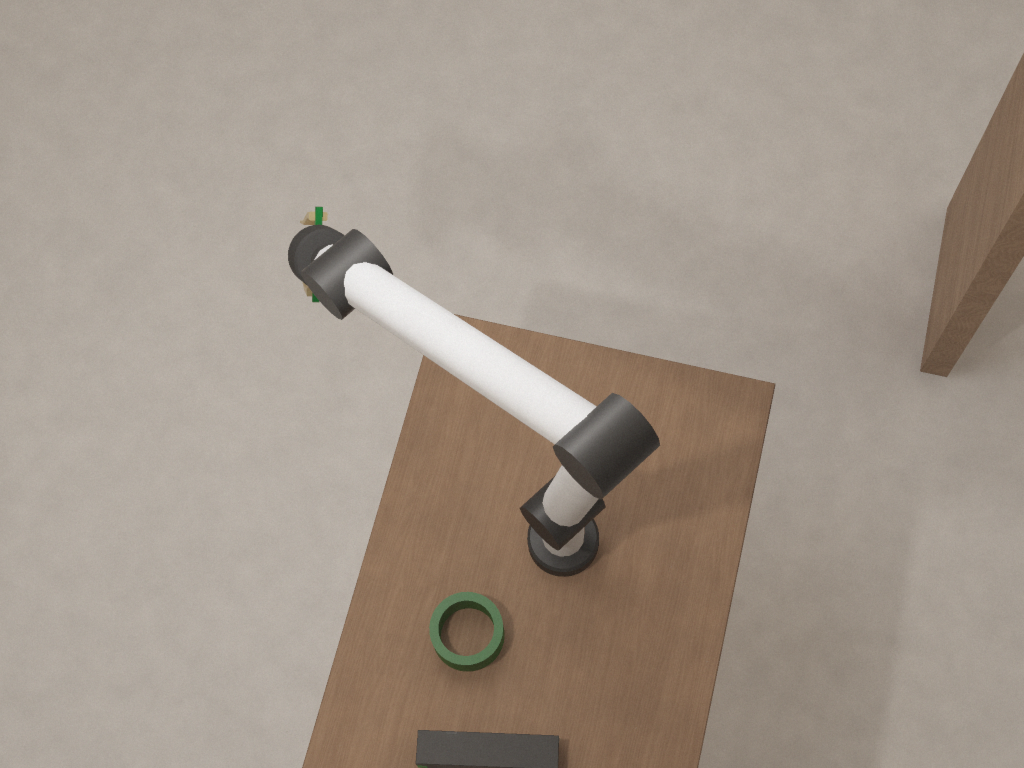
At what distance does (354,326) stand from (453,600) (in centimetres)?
111.9

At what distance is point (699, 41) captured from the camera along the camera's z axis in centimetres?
327.6

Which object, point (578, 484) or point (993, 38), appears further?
point (993, 38)

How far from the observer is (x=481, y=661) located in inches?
79.34

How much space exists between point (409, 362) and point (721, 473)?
1026 mm

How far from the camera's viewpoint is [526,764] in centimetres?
197.2

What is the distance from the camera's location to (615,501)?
2139mm

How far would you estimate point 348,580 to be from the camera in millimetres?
2864

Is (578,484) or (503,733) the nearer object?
(578,484)

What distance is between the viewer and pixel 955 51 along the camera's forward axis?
3.243 metres

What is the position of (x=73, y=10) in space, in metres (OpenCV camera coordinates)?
(-0.986, -0.840, 3.367)

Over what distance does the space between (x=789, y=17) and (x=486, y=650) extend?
1840mm

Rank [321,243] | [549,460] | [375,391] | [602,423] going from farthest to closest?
[375,391] → [549,460] → [321,243] → [602,423]

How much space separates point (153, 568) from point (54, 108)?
1.079 m

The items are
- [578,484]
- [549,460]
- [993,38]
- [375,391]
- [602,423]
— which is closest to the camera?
[602,423]

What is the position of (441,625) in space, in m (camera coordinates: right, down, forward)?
(-0.097, 0.333, 2.067)

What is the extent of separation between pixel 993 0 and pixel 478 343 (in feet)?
6.921

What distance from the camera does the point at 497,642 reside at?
2023 mm

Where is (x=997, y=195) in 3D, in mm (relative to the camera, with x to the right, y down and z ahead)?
(818, -317, 2521)

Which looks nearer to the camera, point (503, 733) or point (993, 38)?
point (503, 733)

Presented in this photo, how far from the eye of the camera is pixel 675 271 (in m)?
3.076

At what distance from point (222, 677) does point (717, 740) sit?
0.926m

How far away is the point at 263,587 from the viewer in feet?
9.399
